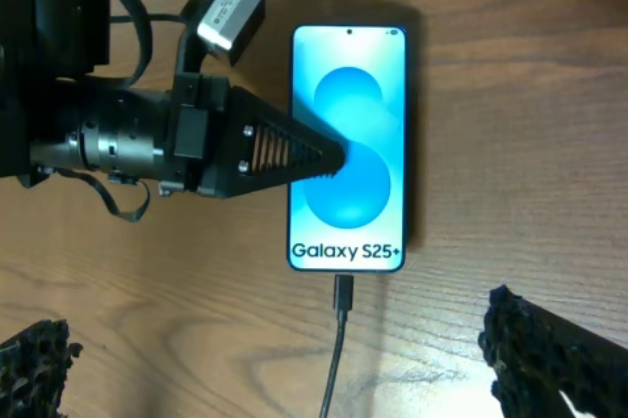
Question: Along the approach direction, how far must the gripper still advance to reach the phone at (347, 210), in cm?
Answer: approx. 16.9 cm

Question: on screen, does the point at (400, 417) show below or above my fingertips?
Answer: below

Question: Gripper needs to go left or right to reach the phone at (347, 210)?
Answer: right

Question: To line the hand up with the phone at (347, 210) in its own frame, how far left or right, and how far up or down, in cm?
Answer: right by 5.6 cm, down by 5.5 cm

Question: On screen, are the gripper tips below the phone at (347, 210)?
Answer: yes

